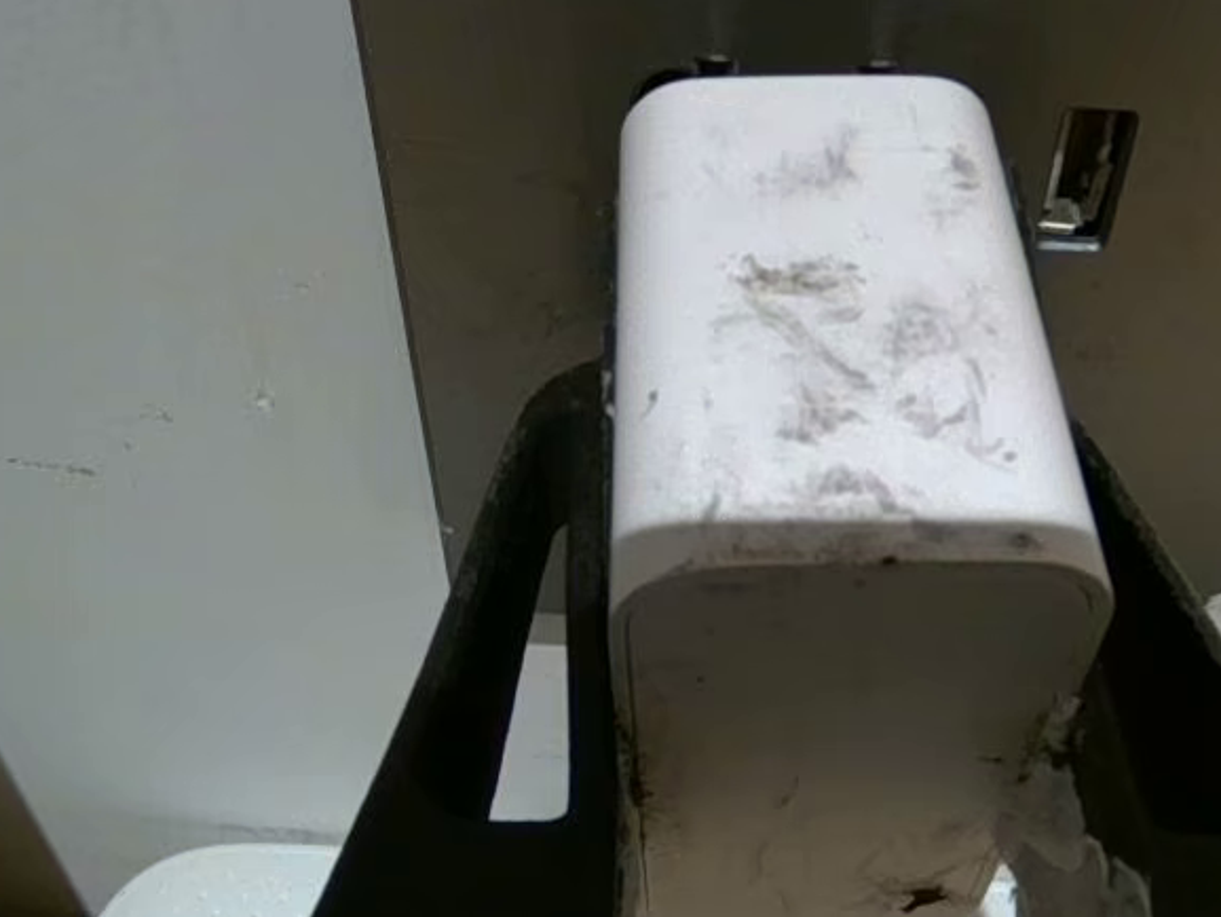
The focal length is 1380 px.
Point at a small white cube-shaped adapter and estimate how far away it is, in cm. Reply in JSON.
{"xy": [854, 573], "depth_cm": 8.8}
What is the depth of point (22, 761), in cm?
22.0
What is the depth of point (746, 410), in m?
0.09
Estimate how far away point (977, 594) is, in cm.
9.0
